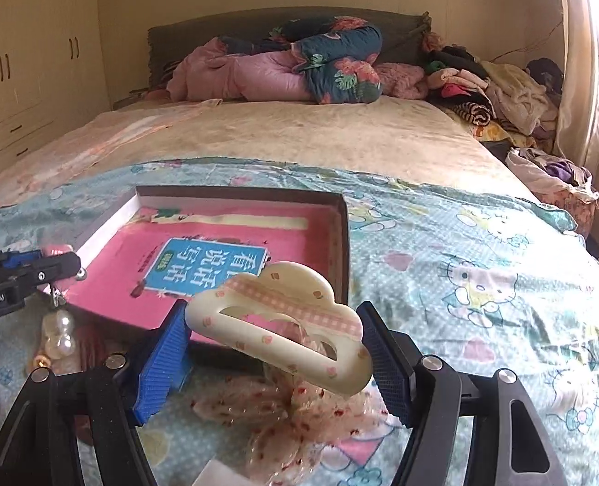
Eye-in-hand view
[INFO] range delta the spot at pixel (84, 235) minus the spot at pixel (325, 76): -76 centimeters
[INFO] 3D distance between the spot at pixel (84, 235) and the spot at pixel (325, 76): 110 centimeters
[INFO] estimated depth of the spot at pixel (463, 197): 42 centimeters
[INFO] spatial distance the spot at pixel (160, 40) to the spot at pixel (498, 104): 243 centimeters
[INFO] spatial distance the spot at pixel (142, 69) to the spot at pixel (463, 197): 276 centimeters
